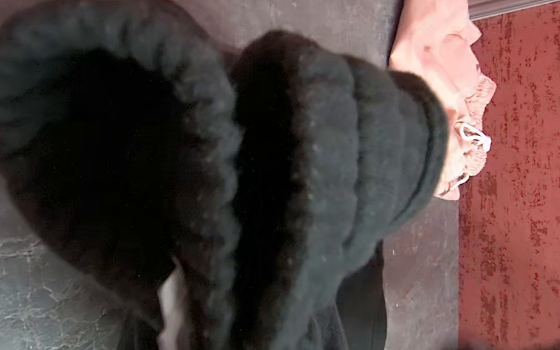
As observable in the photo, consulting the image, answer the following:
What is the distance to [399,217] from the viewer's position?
4.69 inches

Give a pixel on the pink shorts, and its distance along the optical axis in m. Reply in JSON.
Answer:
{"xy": [445, 24], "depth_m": 0.623}

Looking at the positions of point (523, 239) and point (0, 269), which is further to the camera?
point (523, 239)

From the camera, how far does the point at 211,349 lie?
74 mm

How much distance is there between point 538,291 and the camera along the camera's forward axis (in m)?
0.783

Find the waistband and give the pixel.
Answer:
[318,163]

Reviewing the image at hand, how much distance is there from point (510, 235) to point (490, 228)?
0.110ft

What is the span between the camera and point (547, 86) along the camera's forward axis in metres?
0.803

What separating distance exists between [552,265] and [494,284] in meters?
0.096

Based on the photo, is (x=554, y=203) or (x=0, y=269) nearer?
(x=0, y=269)

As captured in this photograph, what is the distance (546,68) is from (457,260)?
36.8 centimetres

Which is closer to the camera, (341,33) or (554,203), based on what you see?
(341,33)

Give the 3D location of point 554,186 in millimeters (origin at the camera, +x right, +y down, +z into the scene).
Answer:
(468, 12, 783)

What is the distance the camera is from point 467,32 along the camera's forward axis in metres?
0.721

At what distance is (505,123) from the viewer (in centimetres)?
83.7

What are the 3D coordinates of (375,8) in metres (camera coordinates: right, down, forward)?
(0.122, -0.206, 0.544)

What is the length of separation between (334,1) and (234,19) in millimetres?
173

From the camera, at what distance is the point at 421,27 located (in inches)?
22.95

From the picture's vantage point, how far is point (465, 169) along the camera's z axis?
2.227 ft
